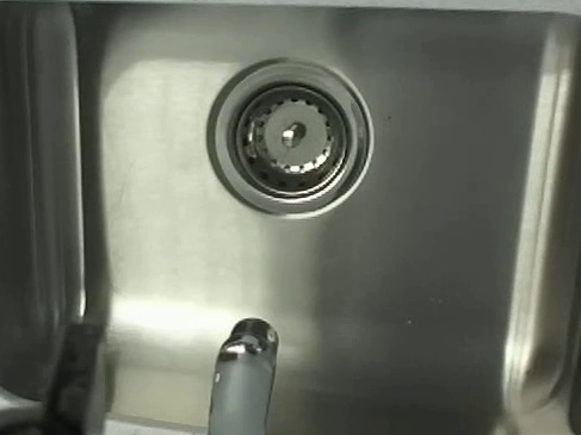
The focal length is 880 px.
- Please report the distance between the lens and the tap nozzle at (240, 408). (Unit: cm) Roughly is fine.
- 38 cm
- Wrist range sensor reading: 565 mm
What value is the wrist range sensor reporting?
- 565 mm
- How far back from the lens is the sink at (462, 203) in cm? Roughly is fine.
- 64 cm
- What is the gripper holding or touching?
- It doesn't appear to be holding anything, though only a dark, blurry part that may be the gripper is visible at the lower left.
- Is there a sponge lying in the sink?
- No, there is no sponge in the sink.
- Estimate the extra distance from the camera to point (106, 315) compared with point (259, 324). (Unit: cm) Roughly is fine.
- 32 cm
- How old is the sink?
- I can't tell the sink's age from this photo.
